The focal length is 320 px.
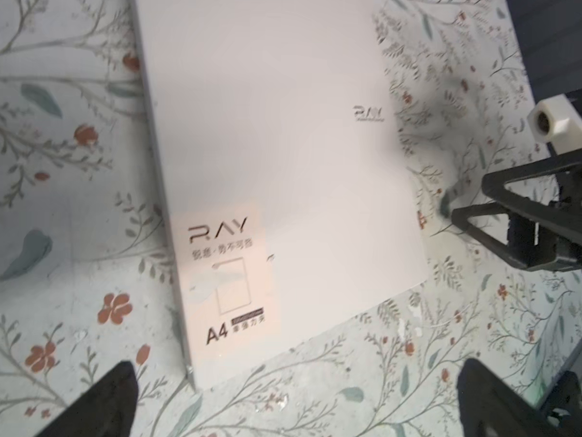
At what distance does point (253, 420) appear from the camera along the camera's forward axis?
22.3 cm

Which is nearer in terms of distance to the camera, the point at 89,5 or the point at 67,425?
the point at 67,425

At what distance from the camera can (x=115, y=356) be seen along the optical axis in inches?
7.20

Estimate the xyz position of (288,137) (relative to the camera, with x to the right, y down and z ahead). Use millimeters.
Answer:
(-1, -60, 254)

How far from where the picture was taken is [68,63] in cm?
18.1

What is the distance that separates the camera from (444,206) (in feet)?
1.179

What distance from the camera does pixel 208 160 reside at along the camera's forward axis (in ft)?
0.694

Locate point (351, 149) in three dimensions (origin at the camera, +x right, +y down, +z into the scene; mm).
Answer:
(55, -59, 290)

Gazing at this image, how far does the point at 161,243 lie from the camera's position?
203 millimetres

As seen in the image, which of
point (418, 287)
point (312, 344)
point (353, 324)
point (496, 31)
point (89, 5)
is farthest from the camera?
point (496, 31)

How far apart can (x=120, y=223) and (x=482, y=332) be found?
1.241 feet

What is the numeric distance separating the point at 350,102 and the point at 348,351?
20.3 centimetres

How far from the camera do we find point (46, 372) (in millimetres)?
166

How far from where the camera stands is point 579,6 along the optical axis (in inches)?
19.75

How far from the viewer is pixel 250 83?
0.239 m

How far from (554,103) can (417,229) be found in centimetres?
15.9

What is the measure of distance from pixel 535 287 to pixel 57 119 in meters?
0.554

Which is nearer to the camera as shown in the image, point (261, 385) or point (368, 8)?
point (261, 385)

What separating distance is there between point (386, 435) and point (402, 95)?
30.3cm

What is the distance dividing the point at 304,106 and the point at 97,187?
163 mm

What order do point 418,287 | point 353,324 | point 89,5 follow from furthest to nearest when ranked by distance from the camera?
point 418,287, point 353,324, point 89,5

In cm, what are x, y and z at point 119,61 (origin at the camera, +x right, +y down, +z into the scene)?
(-10.6, -9.1, 19.7)
